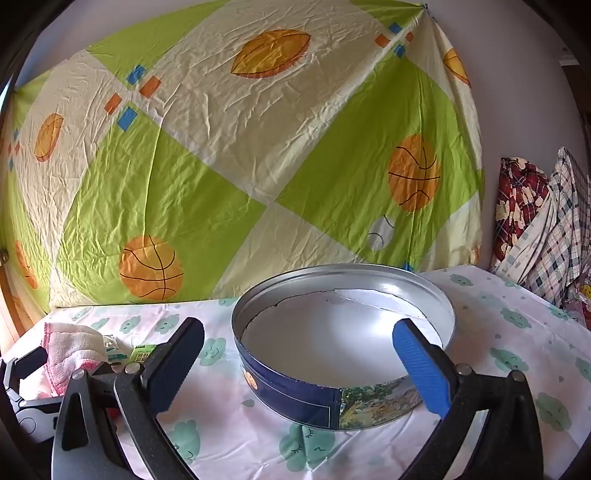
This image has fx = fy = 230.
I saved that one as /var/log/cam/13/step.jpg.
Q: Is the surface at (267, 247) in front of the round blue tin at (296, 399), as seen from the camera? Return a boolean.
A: false
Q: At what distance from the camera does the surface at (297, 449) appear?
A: 13.9 cm
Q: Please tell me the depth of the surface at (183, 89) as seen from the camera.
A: 27.9 cm
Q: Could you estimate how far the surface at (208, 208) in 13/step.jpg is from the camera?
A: 35.4 cm
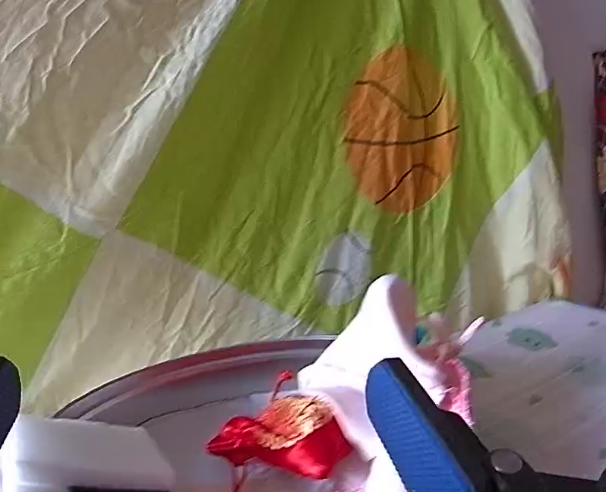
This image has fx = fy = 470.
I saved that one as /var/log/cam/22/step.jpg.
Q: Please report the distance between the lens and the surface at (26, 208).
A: 34.1 cm
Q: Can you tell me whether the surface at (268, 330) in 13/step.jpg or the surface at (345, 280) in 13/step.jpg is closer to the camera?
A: the surface at (268, 330) in 13/step.jpg
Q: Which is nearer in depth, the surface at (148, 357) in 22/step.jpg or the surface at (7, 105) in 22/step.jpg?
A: the surface at (7, 105) in 22/step.jpg
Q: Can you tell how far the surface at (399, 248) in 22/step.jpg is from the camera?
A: 47.0 cm
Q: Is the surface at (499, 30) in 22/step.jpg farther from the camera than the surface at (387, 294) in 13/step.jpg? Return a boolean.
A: true
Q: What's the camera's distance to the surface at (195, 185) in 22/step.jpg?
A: 40.4 cm
